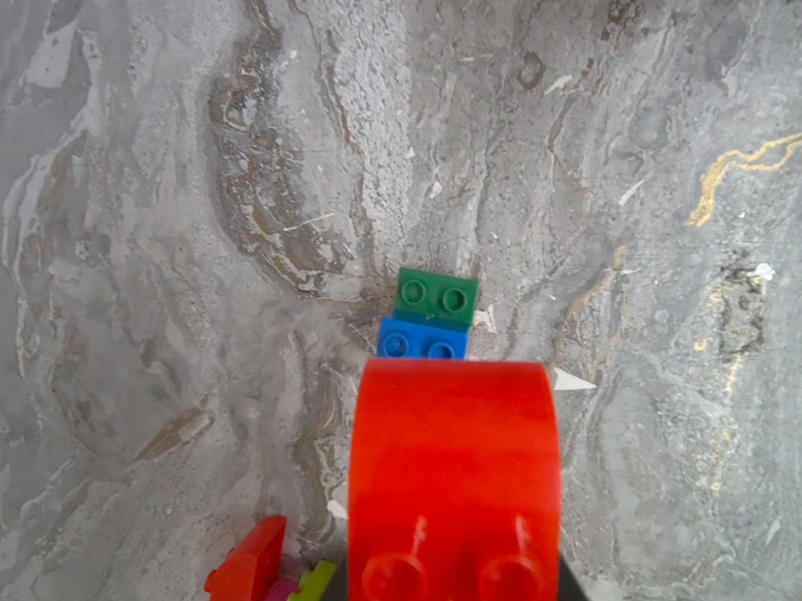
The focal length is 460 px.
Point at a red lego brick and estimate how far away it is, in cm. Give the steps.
Pixel: (453, 527)
Edge pixels: (348, 528), (557, 531)
Size in pixels = sqrt((557 - 348)^2 + (531 - 528)^2) = 209 px
Actual size ≈ 3.2 cm
Distance = focal length * actual size / size in pixels = 460 * 3.2 / 209 = 7.0 cm
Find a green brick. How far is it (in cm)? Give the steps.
Pixel: (435, 298)
Edge pixels: (396, 293), (474, 306)
Size in pixels = sqrt((474 - 396)^2 + (306 - 293)^2) = 79 px
Actual size ≈ 3.2 cm
Distance = focal length * actual size / size in pixels = 460 * 3.2 / 79 = 18.6 cm
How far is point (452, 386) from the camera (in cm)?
7.8
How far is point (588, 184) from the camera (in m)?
0.204
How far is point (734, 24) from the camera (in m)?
0.191
